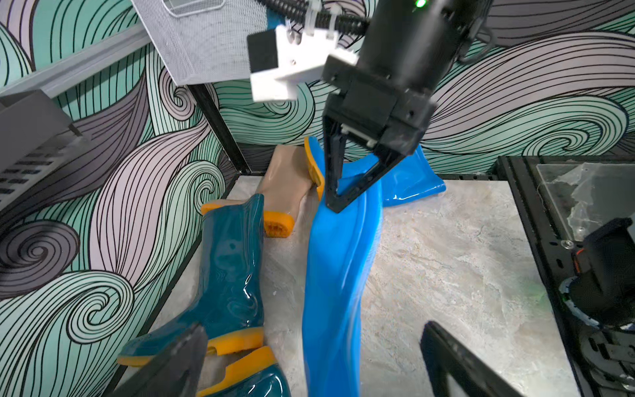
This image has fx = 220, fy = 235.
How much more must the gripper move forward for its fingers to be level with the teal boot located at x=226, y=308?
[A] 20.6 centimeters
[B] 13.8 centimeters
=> A
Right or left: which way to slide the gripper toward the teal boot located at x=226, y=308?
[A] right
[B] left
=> B
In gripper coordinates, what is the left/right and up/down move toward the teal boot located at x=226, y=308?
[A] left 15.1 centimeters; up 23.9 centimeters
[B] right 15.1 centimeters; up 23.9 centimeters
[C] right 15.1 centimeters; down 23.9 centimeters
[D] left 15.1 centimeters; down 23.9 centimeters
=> D
